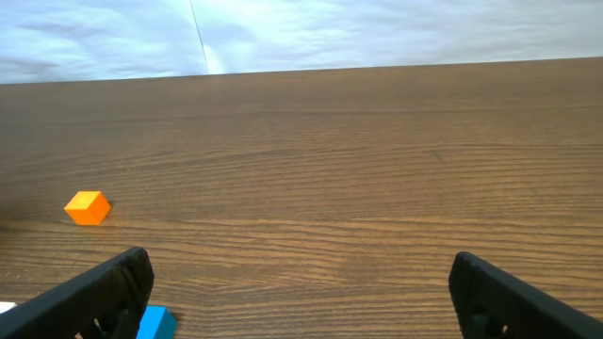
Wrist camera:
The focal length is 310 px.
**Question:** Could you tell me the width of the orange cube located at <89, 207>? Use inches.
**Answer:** My estimate is 1.6 in.

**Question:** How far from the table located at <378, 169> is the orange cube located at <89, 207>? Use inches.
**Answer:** Roughly 12.6 in in a straight line.

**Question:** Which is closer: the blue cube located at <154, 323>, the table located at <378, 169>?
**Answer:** Pretty sure it's the blue cube.

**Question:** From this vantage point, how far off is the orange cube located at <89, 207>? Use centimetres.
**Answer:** That's 32.1 cm.

